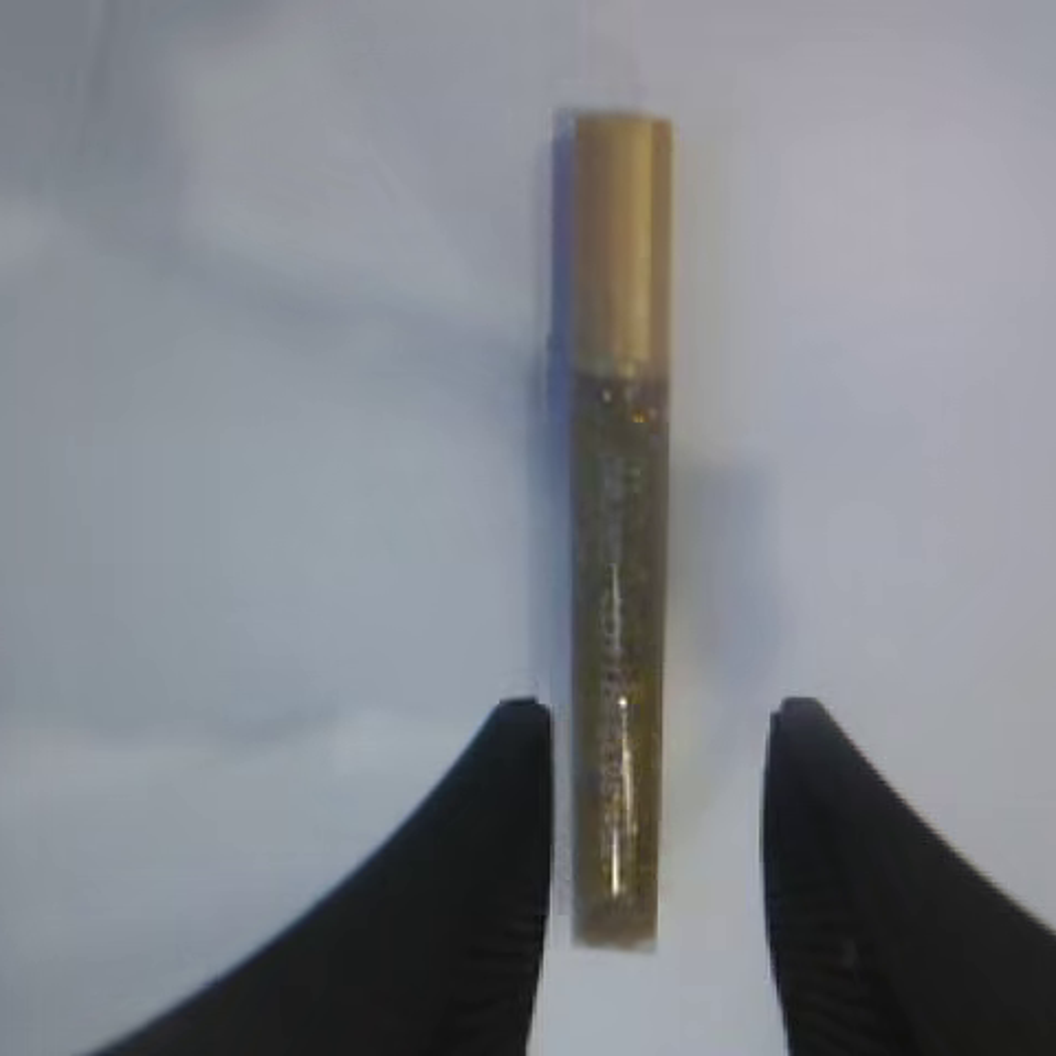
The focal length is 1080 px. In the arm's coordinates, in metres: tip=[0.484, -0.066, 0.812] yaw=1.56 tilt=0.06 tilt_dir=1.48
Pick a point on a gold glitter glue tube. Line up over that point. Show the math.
Gold glitter glue tube: pixel (619, 148)
Spot straight below the gripper: (644, 622)
Gap right in the picture ~ -0.003 m
Gap up in the picture ~ 0.064 m
Picture right, in the arm's axes = (cos(yaw), sin(yaw)) = (cos(1.56), sin(1.56)) = (0.011, 1.000)
Picture up, in the arm's axes = (-sin(yaw), cos(yaw)) = (-1.000, 0.011)
Move = gap right * picture right + gap up * picture up = -0.003 * (0.011, 1.000) + 0.064 * (-1.000, 0.011) = (-0.064, -0.002) m
New position = tip + move = (0.484, -0.066) + (-0.064, -0.002) = (0.420, -0.068) m
Length of the move = sqrt((-0.064)**2 + (-0.002)**2) = 0.064 m
Lined up to begin with (within 0.02 m)? 0.064 >= 0.02, so no
